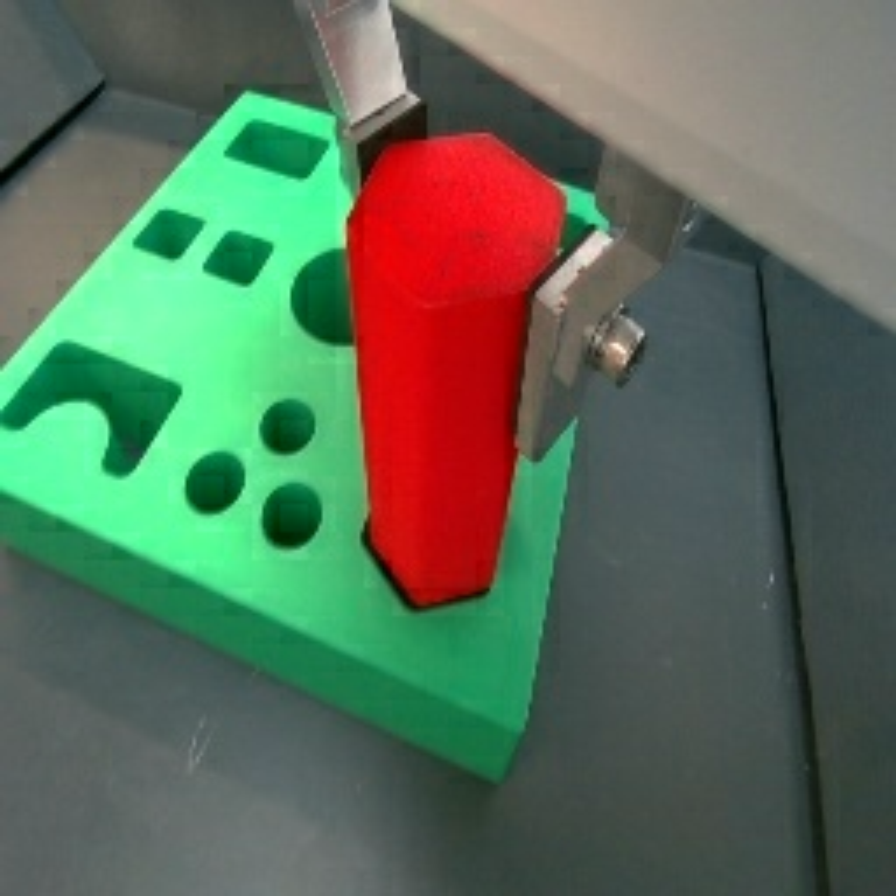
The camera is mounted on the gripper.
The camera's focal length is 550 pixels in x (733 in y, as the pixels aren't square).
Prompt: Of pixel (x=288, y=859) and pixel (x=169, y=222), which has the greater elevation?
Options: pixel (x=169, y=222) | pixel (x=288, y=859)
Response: pixel (x=169, y=222)

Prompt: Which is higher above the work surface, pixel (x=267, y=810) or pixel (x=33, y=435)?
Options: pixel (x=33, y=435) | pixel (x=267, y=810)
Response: pixel (x=33, y=435)

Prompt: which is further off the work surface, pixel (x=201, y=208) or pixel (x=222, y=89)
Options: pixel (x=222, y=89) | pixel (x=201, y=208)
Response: pixel (x=201, y=208)

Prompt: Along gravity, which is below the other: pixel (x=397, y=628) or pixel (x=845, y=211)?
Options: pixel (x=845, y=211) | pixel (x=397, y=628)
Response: pixel (x=397, y=628)

